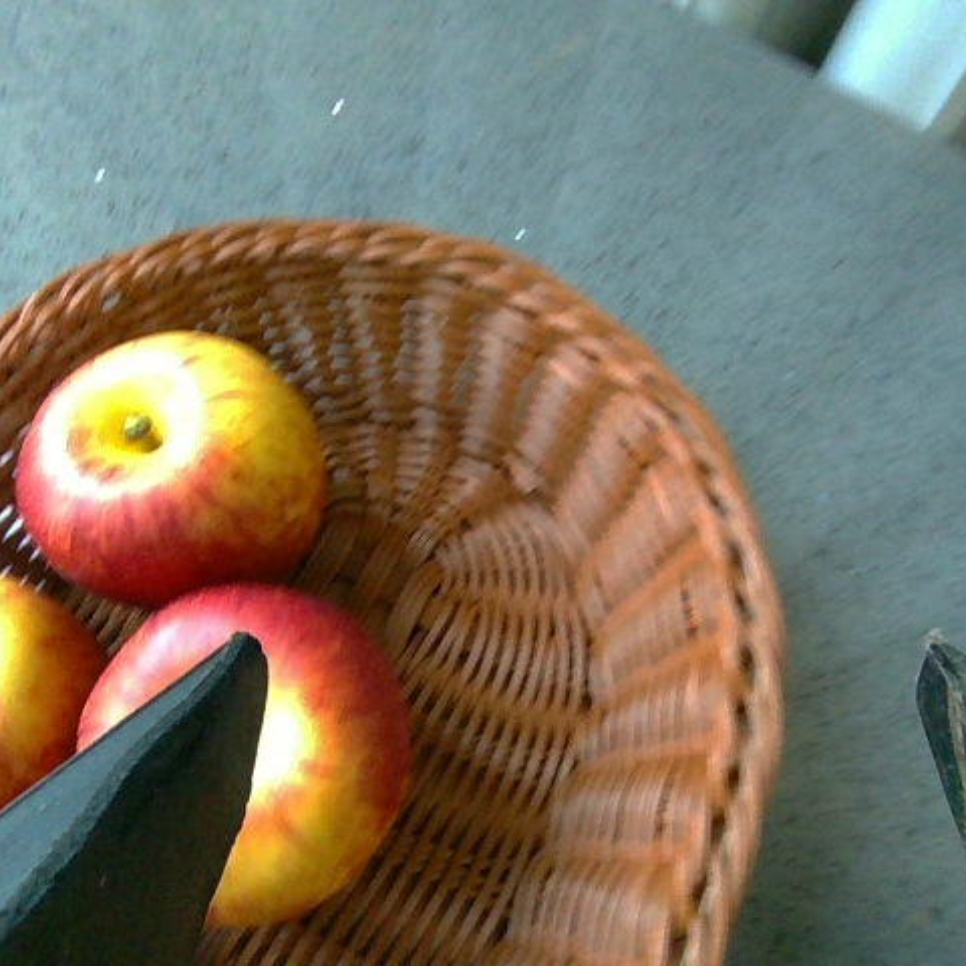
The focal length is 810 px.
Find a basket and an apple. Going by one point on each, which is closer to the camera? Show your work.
Basket: at (542, 534), depth: about 26.4 cm
Apple: at (172, 463), depth: about 20.4 cm
Depths: 20.4 < 26.4
Closer: apple
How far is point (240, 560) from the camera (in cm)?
21.4
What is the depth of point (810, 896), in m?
0.246
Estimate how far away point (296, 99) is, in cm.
42.7
